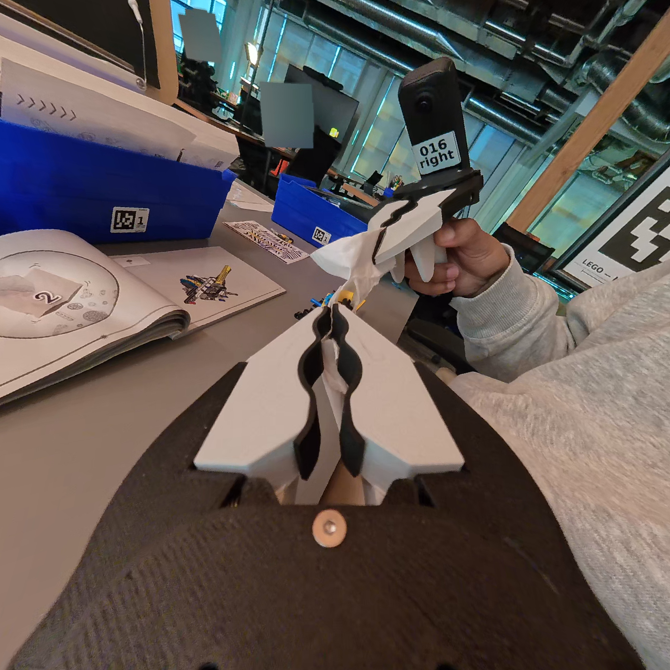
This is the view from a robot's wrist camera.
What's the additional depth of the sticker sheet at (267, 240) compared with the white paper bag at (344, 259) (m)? 0.385
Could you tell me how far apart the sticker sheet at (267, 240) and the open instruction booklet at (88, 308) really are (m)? 0.392
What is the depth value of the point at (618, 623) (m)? 0.115
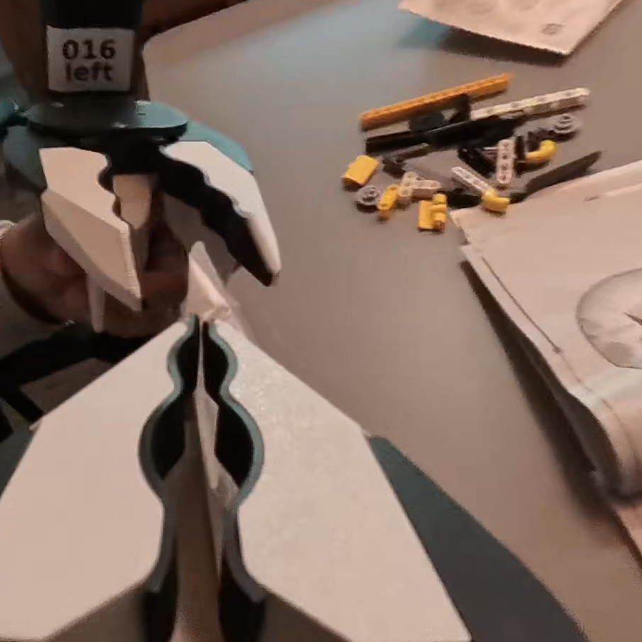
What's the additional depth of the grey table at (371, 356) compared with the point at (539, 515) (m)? 0.062
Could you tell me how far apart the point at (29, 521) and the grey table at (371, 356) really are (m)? 0.270
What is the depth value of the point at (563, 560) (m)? 0.257
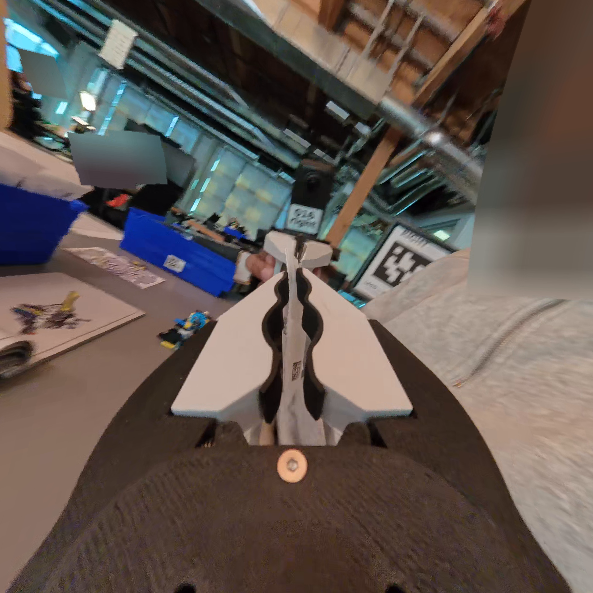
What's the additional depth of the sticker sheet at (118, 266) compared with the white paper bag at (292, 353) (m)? 0.343
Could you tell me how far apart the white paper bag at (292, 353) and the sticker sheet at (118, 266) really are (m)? 0.504
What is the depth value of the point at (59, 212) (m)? 0.323
